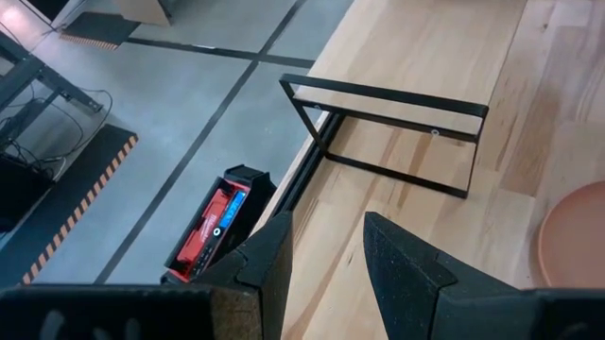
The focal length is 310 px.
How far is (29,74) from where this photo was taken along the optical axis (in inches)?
80.67

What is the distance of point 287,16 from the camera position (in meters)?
2.273

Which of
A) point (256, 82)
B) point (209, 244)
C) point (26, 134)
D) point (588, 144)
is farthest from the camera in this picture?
point (26, 134)

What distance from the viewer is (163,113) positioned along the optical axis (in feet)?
7.252

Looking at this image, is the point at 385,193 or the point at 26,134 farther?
the point at 26,134

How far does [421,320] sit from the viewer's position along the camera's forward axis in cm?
6.6

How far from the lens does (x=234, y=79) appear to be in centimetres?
210.8

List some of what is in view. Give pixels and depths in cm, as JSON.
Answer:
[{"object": "terracotta plate", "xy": [575, 236], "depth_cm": 31.8}]

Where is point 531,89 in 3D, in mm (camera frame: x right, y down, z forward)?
(314, -115, 418)

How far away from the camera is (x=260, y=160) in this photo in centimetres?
167.3

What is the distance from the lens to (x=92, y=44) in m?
3.221

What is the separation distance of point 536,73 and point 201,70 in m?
2.273

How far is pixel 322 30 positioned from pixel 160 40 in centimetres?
164.3

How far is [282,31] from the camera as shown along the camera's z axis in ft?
7.210

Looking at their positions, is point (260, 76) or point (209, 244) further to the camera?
point (260, 76)

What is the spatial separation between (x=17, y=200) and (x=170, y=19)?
1.984 meters

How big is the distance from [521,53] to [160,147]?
6.683ft

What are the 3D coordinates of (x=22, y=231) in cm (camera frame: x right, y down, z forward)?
(-190.0, 40.0, 204.1)
